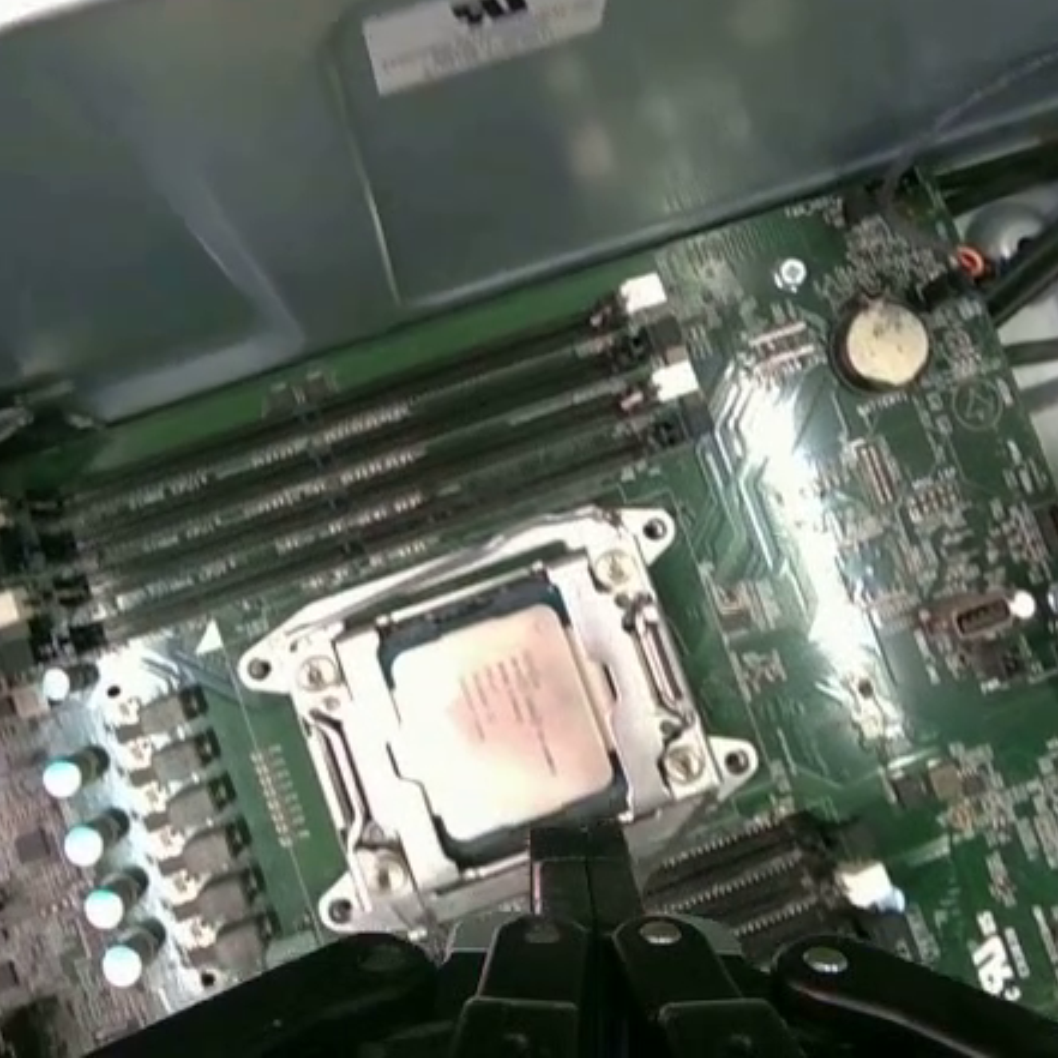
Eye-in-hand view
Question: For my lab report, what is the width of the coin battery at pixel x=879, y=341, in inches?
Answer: roughly 0.9 in

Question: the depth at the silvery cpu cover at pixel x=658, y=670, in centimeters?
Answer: roughly 21.1 cm

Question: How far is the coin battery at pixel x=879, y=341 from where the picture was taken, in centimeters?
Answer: roughly 22.1 cm

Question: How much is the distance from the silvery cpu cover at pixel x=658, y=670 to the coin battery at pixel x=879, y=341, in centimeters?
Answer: roughly 9.2 cm

